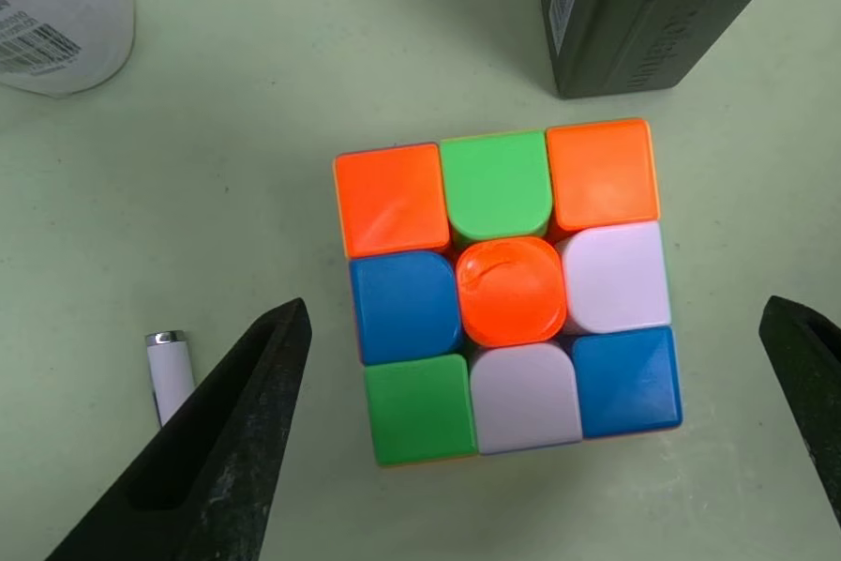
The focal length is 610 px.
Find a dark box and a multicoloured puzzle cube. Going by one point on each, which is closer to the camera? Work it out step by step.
Dark box: at (633, 43), depth: about 12.8 cm
Multicoloured puzzle cube: at (511, 287), depth: about 10.1 cm
Depths: 10.1 < 12.8
Answer: multicoloured puzzle cube
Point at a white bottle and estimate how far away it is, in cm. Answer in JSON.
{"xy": [24, 43], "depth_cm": 12.8}
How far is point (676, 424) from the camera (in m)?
0.101
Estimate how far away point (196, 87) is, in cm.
15.6
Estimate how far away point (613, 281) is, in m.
0.101
